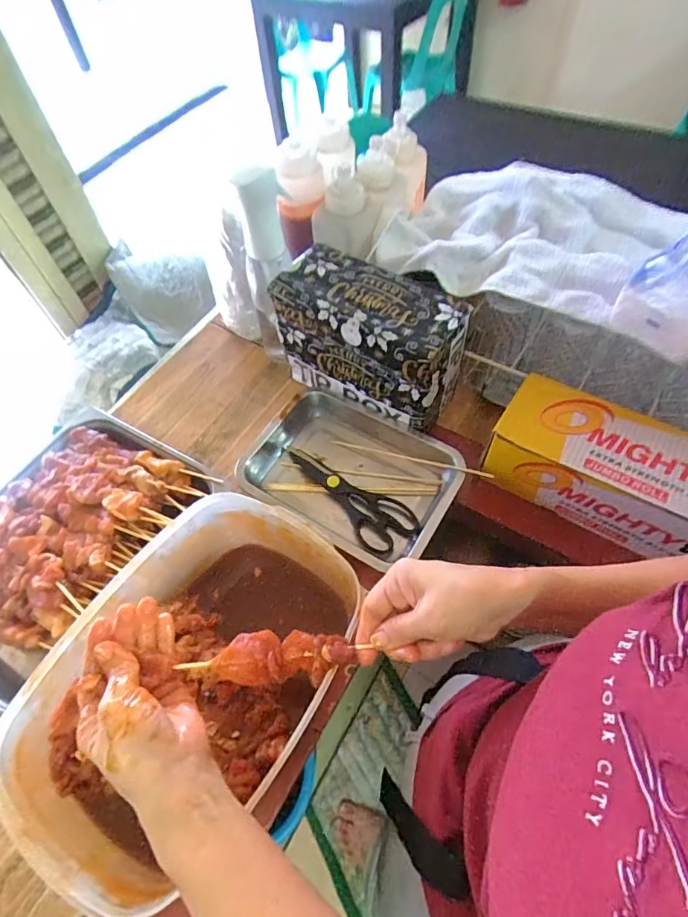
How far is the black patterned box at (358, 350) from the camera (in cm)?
62.9
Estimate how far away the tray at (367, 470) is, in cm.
61.9
